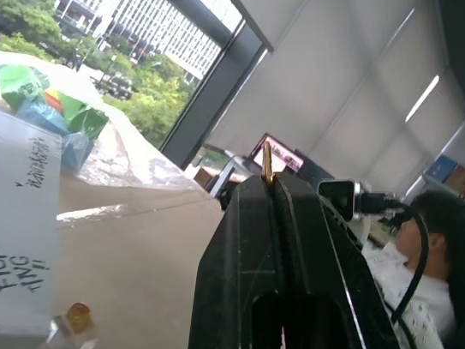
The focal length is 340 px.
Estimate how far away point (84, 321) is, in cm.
27.0
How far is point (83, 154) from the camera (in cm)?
50.5
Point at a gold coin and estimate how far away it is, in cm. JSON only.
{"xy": [78, 315], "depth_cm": 27.0}
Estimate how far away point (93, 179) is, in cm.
50.8
